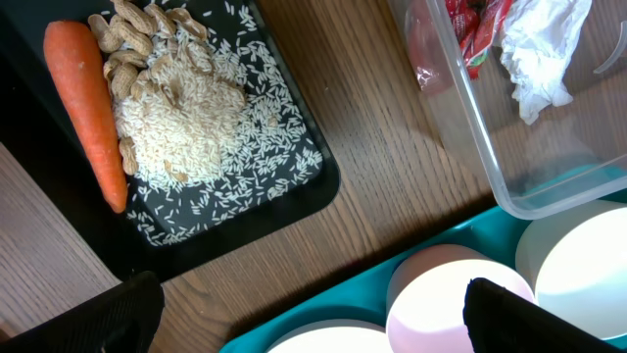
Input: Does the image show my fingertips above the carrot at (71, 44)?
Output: no
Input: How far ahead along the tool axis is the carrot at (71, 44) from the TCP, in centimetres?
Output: 14.2 cm
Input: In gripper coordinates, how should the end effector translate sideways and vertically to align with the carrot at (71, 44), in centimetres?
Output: 15.2 cm left; 6.0 cm up
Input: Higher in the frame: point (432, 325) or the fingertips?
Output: the fingertips
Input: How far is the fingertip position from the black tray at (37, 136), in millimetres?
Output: 243 mm
